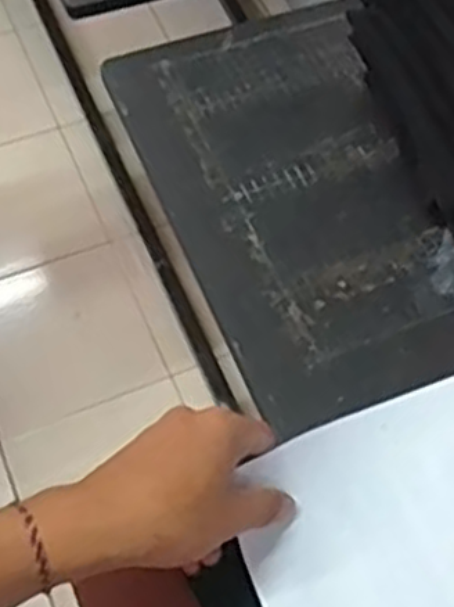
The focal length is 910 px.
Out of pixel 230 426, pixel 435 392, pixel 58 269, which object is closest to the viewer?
pixel 230 426

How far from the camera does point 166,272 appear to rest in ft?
5.081

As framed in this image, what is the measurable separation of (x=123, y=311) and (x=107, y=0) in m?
0.789

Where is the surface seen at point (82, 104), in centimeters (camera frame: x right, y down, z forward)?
(-27.2, -37.4, 169.1)

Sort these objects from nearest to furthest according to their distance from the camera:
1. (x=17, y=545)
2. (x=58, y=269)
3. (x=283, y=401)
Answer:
(x=17, y=545) → (x=283, y=401) → (x=58, y=269)

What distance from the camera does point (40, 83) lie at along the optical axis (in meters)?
1.724

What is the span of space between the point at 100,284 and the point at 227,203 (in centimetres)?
90.2

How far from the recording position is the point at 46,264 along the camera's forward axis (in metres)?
1.626

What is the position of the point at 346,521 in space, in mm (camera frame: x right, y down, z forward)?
(68, 123, 517)

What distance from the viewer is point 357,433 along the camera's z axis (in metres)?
0.535

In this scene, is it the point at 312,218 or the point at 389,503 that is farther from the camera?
the point at 312,218

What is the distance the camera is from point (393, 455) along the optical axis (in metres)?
0.534

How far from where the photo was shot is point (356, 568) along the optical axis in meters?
0.506

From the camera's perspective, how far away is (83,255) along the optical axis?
1607mm

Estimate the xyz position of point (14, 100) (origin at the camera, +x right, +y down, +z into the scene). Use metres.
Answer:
(-0.406, -0.389, 1.724)

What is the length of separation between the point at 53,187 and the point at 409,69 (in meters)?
1.138

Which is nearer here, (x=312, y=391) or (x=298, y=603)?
(x=298, y=603)

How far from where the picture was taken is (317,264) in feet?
2.284

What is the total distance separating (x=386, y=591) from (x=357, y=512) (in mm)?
44

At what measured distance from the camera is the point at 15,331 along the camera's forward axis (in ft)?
5.238

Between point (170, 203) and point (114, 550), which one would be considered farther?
point (170, 203)

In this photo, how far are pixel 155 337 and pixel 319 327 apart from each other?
0.894 metres

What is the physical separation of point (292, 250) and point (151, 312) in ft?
2.862
